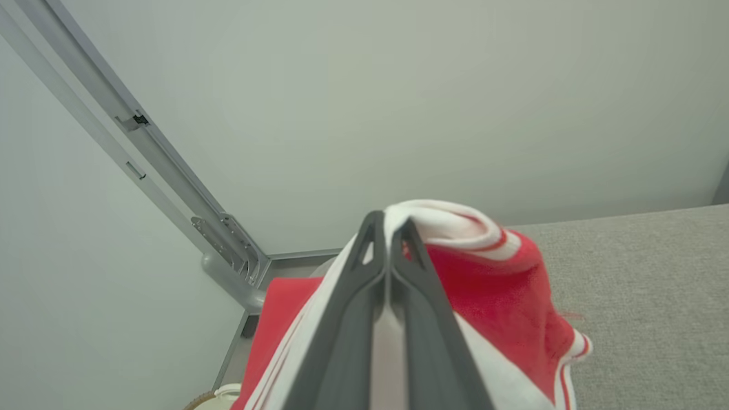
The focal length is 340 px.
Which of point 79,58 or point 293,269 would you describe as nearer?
point 79,58

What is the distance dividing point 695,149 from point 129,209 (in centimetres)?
89.5

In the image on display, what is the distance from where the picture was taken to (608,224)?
12.06 inches

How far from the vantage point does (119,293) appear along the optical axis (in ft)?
1.655

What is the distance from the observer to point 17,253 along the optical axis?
39.4 cm

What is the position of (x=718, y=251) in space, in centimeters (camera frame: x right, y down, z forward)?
(27.7, 3.6, 24.5)

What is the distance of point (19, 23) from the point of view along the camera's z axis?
43.9 cm

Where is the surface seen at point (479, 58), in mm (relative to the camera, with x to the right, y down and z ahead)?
(161, -205, 460)

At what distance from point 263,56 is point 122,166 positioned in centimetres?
28.5

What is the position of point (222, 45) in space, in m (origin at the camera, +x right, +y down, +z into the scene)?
(-0.218, -0.245, 0.511)

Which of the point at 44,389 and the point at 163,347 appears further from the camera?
the point at 163,347

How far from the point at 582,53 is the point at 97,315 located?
0.761 meters

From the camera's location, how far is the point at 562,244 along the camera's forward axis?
0.984 feet

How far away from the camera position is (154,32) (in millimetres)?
515

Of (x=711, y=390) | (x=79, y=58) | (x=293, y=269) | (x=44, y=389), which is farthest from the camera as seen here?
(x=293, y=269)

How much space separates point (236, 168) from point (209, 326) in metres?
0.317

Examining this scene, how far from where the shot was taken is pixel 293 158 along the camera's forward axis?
0.643 meters

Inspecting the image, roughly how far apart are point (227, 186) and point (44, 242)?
341 mm

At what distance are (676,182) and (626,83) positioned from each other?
0.224 m

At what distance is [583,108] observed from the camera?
480 mm

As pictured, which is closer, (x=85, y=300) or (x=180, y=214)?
(x=85, y=300)

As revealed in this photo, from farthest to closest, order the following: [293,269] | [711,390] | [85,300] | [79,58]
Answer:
[293,269] > [79,58] > [85,300] > [711,390]

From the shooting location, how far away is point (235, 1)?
0.464m
